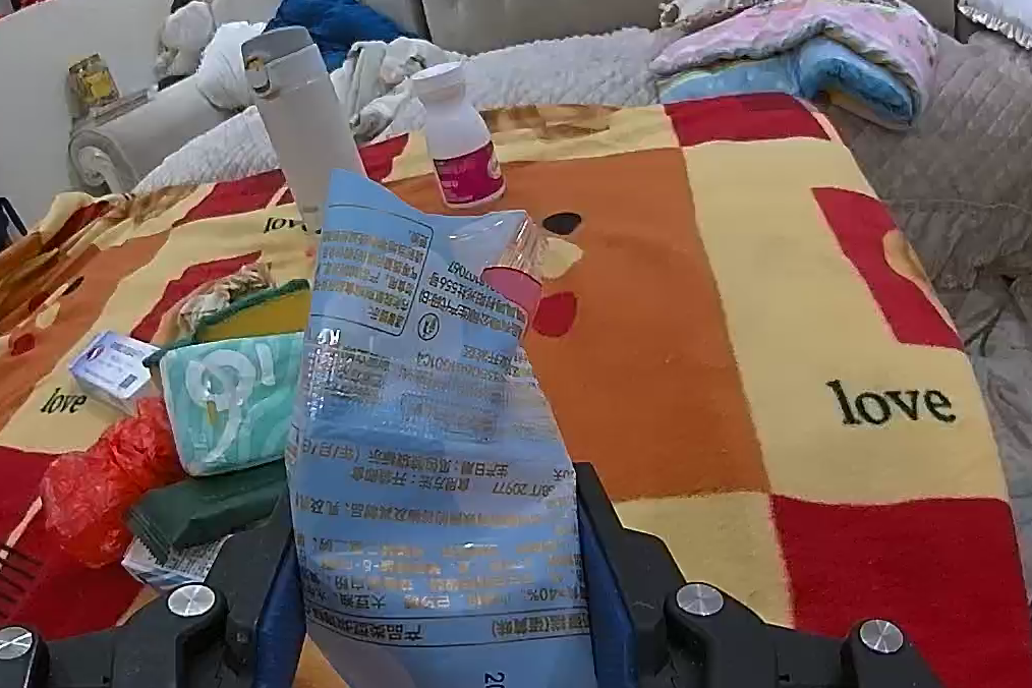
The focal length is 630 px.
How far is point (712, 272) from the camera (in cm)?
30.2
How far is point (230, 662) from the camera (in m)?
0.07
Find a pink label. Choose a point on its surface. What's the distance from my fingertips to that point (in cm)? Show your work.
Where the fingertips would meet: pixel (435, 494), depth ≈ 12.9 cm
Pink label: pixel (468, 180), depth ≈ 46.0 cm
Ahead = object depth − fingertip depth = 46.0 − 12.9 = 33.1 cm
Right of the fingertips ≈ 2.8 cm
Down from the fingertips ≈ -14.1 cm
Straight-line distance = √(ahead² + right² + down²) = √(33.1² + 2.8² + (-14.1)²) = 36.1 cm
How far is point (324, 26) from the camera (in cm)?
173.2
